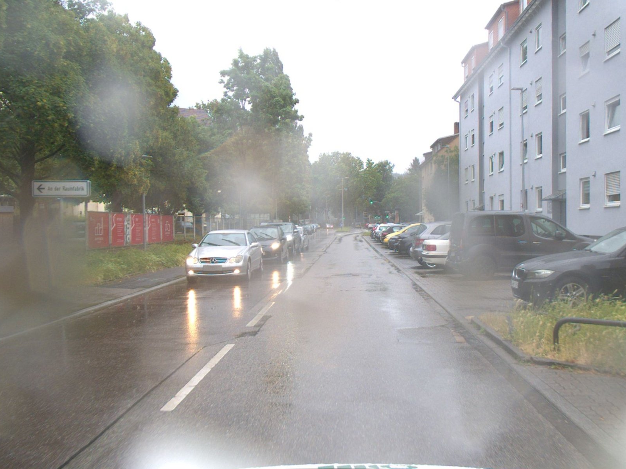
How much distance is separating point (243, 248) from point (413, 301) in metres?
6.90

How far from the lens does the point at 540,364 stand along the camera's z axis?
6.62 meters

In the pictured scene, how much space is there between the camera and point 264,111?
120ft

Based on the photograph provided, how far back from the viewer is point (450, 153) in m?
63.1

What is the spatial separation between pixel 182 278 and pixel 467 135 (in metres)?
42.0

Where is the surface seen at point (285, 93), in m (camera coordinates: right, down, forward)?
(-1.69, -8.10, 38.11)

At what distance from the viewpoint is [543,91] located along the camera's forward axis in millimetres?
32577

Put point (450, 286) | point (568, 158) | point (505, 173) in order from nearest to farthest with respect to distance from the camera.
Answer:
1. point (450, 286)
2. point (568, 158)
3. point (505, 173)

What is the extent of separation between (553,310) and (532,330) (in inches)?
27.1

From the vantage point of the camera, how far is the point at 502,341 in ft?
25.7

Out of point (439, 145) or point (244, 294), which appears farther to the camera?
point (439, 145)

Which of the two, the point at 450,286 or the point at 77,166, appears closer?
the point at 450,286

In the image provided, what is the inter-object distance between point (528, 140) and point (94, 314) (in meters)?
26.7

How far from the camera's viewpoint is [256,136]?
3681 cm

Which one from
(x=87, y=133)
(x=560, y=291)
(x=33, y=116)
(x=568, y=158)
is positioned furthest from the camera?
(x=568, y=158)

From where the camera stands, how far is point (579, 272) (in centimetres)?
1018

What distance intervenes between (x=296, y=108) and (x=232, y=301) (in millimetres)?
23802

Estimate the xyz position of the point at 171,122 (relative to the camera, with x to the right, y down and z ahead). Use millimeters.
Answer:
(-8316, -6319, 37540)

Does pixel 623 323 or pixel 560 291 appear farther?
pixel 560 291

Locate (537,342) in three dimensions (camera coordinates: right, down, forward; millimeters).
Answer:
(2581, 1180, 7172)

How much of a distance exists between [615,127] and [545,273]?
16.1m

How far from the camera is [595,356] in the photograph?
257 inches

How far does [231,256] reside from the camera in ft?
56.1
